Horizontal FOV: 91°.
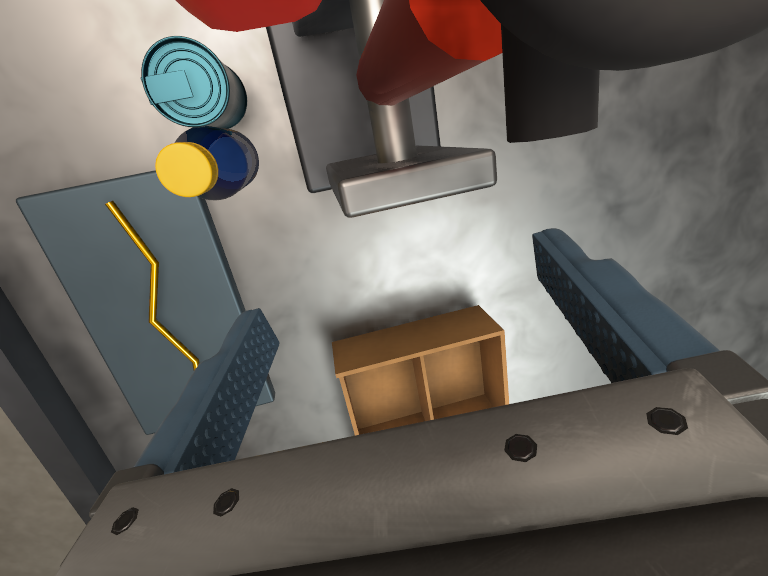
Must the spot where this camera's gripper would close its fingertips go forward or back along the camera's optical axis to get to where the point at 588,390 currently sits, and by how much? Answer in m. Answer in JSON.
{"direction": "back", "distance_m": 0.092}

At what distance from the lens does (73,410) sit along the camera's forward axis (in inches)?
13.33

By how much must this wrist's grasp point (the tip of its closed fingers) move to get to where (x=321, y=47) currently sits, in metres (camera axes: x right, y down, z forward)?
(-0.043, -0.151, 0.081)

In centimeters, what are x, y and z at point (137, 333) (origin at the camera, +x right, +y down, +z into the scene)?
(-20.3, 3.8, 31.4)

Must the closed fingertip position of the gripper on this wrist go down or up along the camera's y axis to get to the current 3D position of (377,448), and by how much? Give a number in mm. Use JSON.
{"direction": "down", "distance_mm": 26}

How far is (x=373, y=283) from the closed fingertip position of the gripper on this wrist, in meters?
0.20

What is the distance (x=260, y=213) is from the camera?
312 mm

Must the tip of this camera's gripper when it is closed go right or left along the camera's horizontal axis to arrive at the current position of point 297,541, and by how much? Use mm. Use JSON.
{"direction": "left", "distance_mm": 17}

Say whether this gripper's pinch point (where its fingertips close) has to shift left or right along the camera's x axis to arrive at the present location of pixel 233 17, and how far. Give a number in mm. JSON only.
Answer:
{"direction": "left", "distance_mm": 16}

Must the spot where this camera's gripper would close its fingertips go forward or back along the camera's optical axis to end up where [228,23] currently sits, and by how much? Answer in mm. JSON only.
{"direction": "back", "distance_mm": 124}

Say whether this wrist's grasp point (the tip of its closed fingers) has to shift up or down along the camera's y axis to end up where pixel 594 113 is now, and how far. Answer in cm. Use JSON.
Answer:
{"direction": "up", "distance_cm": 2.5}

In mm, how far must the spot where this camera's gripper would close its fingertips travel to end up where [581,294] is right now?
70

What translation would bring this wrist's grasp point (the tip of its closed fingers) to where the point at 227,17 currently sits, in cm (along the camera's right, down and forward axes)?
(-1.6, -2.2, -12.6)

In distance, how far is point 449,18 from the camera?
2.64 inches

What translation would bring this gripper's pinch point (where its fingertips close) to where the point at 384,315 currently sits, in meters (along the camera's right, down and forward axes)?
(-0.004, 0.025, 0.211)

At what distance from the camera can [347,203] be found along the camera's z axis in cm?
15.4

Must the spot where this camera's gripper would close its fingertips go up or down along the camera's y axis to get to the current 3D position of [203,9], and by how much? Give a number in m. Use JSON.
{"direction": "up", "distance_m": 0.022}
